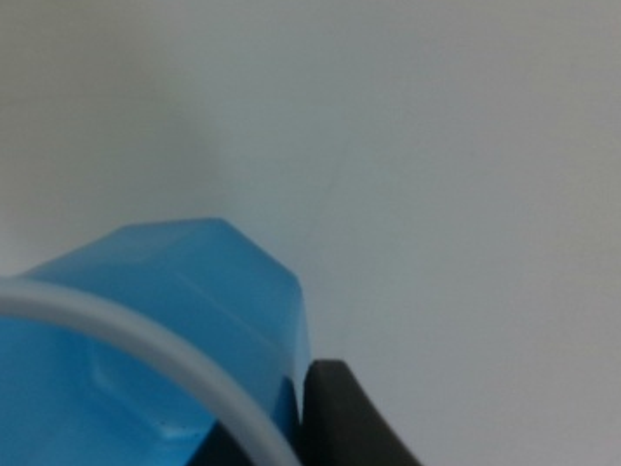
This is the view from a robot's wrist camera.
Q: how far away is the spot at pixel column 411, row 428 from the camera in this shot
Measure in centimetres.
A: Approximately 18.2 cm
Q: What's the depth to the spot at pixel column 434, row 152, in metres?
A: Approximately 0.170 m
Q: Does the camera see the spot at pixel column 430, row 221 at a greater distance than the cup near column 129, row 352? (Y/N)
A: Y
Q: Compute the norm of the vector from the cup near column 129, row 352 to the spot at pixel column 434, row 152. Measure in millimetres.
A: Approximately 76 mm
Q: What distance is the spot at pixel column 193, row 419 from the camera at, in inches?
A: Approximately 6.1 in
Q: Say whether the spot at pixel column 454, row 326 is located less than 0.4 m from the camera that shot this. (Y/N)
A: Y
